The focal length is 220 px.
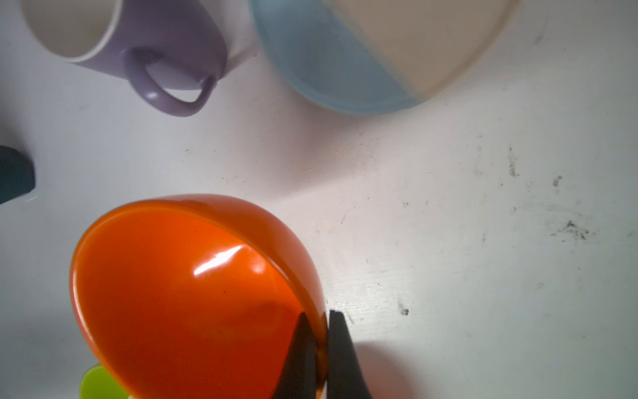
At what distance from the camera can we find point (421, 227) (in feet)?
0.64

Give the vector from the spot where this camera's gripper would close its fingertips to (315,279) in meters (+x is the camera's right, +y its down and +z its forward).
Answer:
(-0.002, -0.021, -0.007)

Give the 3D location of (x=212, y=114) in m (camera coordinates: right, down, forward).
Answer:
(-0.107, -0.078, 0.224)

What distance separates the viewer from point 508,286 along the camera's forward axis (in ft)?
0.61

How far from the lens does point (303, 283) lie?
0.07 m

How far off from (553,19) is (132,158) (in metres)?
0.40

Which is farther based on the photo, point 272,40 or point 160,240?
point 272,40

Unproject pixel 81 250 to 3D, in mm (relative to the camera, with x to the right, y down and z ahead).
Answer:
(-92, 19, 87)

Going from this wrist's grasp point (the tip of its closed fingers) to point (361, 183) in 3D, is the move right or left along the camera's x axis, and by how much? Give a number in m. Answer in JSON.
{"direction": "right", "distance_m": 0.037}

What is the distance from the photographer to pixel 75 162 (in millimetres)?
278

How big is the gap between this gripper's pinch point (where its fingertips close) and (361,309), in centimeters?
14.2

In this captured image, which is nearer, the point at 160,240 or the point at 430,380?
the point at 160,240

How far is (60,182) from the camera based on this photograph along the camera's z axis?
289mm

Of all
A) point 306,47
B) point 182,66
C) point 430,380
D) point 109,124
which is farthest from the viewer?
point 109,124

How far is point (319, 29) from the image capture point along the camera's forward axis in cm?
18.2

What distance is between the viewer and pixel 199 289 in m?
0.13

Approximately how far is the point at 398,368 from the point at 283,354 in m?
0.17

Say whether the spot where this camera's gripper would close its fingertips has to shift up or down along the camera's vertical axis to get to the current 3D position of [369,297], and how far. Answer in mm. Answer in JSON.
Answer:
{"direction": "down", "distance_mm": 39}

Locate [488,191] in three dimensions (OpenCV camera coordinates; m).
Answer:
(0.136, -0.005, 0.179)

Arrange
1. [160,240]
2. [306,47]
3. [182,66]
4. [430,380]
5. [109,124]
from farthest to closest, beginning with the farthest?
1. [109,124]
2. [430,380]
3. [306,47]
4. [182,66]
5. [160,240]

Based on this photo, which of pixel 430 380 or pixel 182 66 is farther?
pixel 430 380

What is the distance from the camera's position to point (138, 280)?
0.11m

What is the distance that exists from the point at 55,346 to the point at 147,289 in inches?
17.29

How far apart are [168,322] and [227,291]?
0.03 meters

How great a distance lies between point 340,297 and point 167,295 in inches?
6.03

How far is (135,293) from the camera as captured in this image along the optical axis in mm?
108

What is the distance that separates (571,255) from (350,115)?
20.1 centimetres
